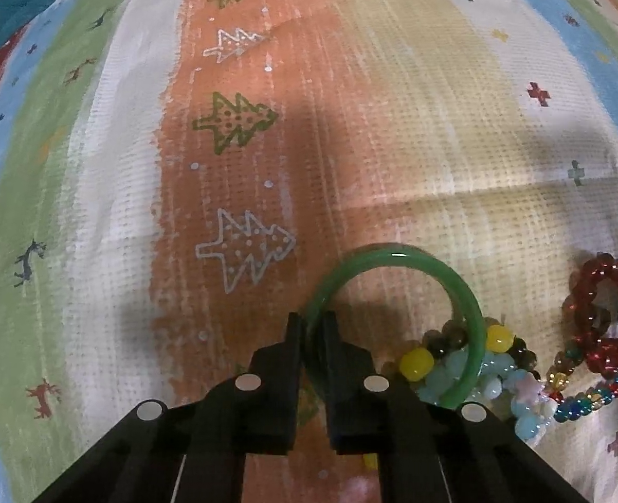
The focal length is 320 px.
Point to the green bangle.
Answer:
[470,309]

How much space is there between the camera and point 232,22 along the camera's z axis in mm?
171

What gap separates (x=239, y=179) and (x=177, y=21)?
159 mm

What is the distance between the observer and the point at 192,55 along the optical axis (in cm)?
16.4

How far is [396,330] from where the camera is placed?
0.122 m

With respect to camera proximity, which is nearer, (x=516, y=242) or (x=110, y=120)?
(x=516, y=242)

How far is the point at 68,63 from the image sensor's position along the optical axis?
0.596 ft

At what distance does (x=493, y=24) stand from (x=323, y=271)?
231mm

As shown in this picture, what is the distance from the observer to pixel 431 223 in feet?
0.434

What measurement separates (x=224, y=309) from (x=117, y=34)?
0.246 m

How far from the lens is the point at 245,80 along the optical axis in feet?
0.511

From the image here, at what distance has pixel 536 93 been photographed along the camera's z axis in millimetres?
147

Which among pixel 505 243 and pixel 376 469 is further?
pixel 505 243

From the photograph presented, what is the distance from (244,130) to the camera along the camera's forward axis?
14.7 cm

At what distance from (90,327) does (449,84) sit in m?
0.231

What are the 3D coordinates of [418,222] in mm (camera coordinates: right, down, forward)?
(48, -13, 133)

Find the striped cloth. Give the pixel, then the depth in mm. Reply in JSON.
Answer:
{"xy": [382, 87], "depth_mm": 152}

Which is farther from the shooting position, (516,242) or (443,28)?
(443,28)

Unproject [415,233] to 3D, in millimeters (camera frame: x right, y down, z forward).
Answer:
(46, -7, 131)
